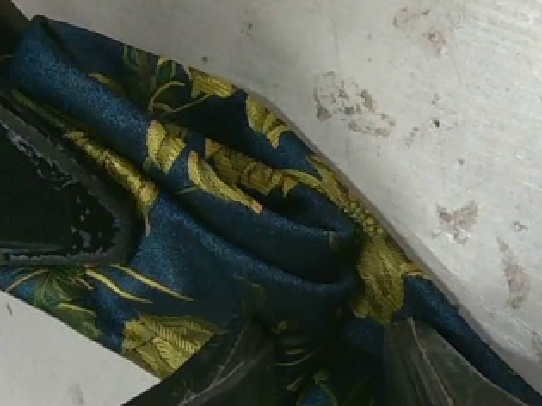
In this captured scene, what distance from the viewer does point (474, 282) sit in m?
0.143

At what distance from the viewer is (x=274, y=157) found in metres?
0.164

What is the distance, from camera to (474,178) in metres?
0.144

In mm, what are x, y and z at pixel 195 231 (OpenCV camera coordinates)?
(-14, 5, 140)

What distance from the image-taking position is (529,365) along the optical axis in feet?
0.446

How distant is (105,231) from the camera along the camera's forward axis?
144 millimetres

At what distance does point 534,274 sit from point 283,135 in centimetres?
6.2

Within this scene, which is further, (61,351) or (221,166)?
(61,351)

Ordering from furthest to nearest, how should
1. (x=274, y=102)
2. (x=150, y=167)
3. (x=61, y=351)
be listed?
(x=61, y=351) → (x=274, y=102) → (x=150, y=167)

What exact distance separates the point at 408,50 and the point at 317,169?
31mm

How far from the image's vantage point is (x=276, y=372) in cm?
14.8

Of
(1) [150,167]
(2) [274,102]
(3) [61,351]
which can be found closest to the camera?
(1) [150,167]

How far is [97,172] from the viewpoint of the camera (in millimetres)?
144

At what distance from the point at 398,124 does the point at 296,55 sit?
3.1 centimetres

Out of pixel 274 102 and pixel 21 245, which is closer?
pixel 21 245

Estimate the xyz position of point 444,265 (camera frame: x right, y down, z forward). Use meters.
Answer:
(0.035, 0.013, 0.147)

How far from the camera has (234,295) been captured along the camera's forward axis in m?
0.142

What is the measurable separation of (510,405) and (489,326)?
0.049m

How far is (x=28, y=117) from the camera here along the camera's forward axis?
0.139m

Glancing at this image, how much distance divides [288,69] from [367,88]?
2.2 centimetres

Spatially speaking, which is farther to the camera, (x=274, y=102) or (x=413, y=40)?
(x=274, y=102)

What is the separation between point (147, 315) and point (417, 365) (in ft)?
0.196

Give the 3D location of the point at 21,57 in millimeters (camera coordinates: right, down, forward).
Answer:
(-47, -28, 150)
